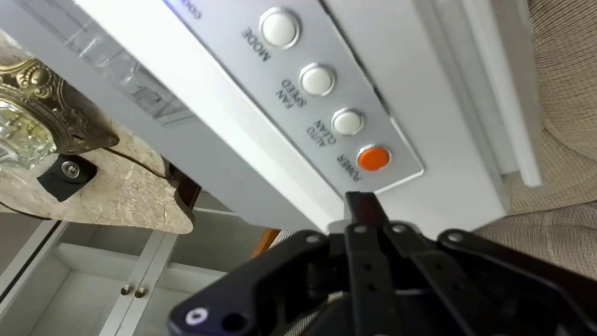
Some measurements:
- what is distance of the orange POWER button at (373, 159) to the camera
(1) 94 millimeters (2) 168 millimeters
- 2
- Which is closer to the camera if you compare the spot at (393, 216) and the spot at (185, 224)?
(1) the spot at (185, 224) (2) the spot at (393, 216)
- 2
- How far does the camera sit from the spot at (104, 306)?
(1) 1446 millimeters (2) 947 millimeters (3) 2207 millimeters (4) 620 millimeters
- 1
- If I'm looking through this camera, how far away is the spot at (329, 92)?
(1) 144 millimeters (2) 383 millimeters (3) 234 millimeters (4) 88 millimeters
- 1
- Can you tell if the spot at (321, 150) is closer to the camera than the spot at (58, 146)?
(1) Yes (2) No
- 1
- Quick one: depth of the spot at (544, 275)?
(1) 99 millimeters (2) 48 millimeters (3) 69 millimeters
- 1
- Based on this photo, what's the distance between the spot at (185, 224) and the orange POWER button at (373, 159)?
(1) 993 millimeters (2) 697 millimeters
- 2
